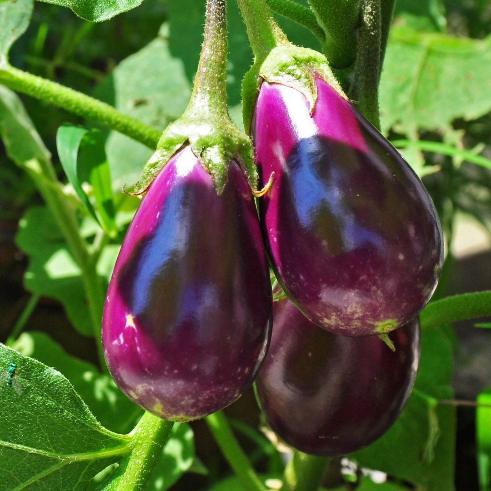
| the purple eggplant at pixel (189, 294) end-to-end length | 116 mm. |
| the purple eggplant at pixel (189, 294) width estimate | 70 mm. |
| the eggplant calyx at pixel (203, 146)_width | 43 mm. |
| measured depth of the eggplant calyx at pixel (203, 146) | 467 mm. |
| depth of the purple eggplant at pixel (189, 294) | 438 mm. |
